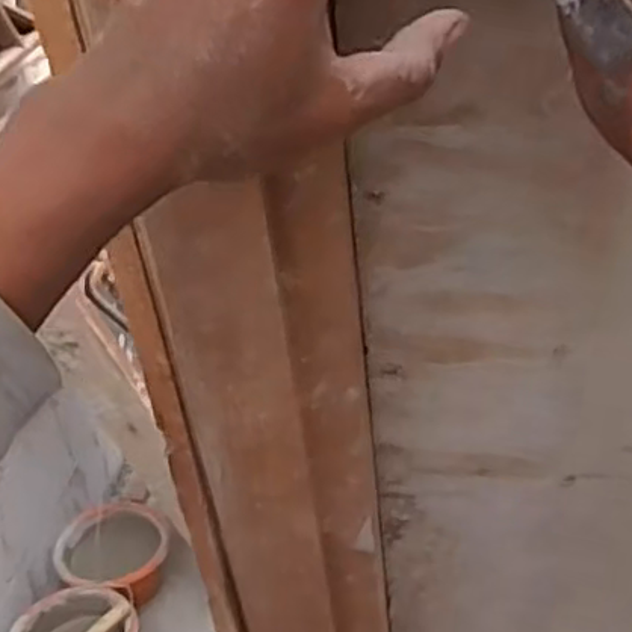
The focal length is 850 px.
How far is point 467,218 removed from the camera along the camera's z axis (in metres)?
0.475

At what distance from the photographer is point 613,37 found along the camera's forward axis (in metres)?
0.188

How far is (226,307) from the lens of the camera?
47.7 cm

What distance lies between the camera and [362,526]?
565 millimetres

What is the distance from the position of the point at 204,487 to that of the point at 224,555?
6.8 cm

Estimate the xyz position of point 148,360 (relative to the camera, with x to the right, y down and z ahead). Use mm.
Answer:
(-99, 29, 519)

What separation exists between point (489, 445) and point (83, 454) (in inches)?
68.95

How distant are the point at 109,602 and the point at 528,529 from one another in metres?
1.388

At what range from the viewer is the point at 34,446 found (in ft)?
5.923

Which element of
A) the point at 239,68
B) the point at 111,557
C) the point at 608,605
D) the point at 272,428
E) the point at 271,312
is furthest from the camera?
the point at 111,557

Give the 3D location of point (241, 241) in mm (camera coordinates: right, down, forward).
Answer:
(-37, -36, 451)

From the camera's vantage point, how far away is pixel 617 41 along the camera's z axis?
18.9 cm

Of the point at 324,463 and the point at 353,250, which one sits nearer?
the point at 353,250

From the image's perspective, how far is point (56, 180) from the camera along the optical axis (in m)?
0.299

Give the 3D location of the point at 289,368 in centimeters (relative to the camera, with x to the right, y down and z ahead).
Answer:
(-1.4, 3.1, 48.6)

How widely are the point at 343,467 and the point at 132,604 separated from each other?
1420mm

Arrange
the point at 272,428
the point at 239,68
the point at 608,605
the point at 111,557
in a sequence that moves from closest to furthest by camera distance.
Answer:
the point at 239,68
the point at 272,428
the point at 608,605
the point at 111,557

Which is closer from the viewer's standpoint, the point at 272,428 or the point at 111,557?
the point at 272,428

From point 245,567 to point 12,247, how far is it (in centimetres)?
36.4

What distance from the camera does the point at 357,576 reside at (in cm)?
59.3

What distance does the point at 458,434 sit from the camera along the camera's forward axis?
1.849ft

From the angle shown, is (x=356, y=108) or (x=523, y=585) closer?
(x=356, y=108)

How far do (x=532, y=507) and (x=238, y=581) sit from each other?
220 mm
